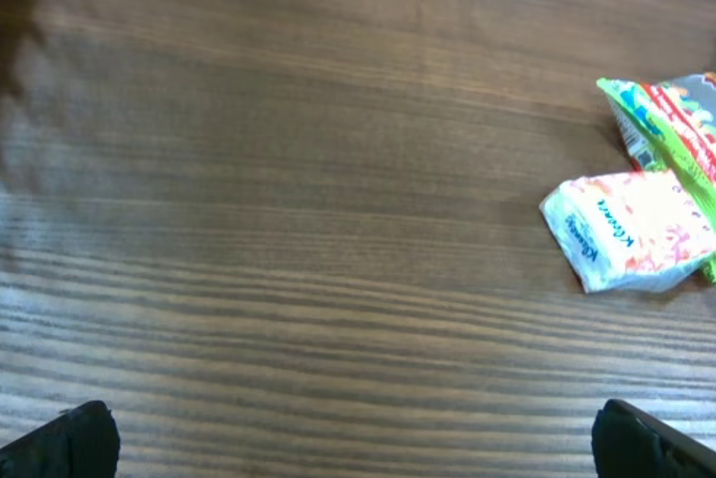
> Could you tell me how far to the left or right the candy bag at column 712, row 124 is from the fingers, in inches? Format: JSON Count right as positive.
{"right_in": 7.5}
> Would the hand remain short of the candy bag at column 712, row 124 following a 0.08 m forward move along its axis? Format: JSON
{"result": true}
